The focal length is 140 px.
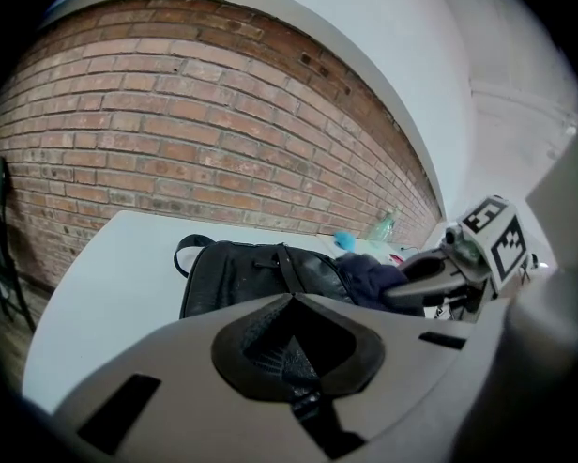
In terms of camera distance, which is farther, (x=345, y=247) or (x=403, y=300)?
(x=345, y=247)

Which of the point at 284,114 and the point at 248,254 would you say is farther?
the point at 284,114

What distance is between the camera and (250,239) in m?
0.478

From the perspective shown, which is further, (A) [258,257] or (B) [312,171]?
(B) [312,171]

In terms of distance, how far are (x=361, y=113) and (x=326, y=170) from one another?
0.300m

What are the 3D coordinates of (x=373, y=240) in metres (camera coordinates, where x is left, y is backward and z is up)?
(-0.597, -0.904, -0.069)

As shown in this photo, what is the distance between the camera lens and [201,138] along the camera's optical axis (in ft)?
1.048

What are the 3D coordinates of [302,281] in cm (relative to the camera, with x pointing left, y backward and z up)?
(-2.1, -21.6, -7.9)

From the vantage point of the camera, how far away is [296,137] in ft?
1.377

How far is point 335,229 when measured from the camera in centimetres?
74.3

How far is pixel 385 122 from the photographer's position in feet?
1.618

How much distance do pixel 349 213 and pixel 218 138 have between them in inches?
26.67

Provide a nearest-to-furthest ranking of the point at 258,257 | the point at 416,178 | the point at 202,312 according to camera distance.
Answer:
the point at 202,312 < the point at 258,257 < the point at 416,178

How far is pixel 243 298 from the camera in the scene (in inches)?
6.28

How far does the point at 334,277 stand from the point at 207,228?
408 millimetres

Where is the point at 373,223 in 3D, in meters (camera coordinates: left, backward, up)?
(-0.577, -0.872, 0.055)

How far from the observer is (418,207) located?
1.099 meters

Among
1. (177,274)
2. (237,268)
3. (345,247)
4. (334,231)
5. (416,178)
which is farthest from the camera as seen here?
(416,178)

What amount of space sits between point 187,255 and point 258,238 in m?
0.251

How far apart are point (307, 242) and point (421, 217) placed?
1.645 m

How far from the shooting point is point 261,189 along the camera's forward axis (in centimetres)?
47.5

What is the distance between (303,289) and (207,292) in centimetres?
13.0

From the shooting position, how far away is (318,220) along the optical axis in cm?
65.8
